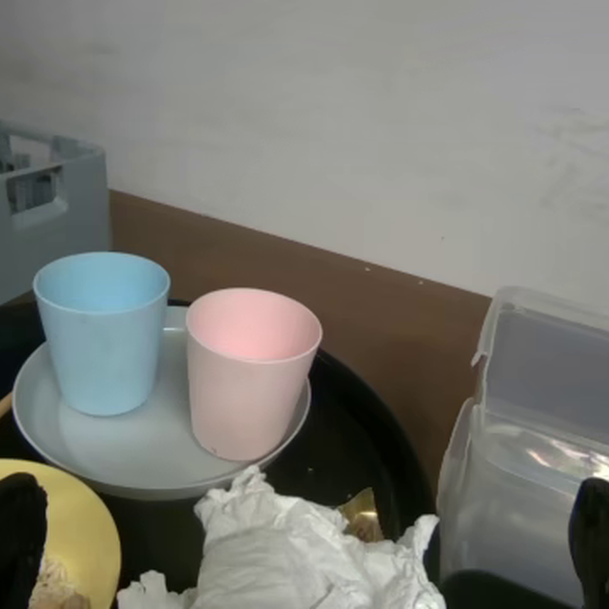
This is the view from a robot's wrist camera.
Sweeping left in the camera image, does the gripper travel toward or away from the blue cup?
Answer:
toward
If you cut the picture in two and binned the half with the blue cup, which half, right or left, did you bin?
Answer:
left
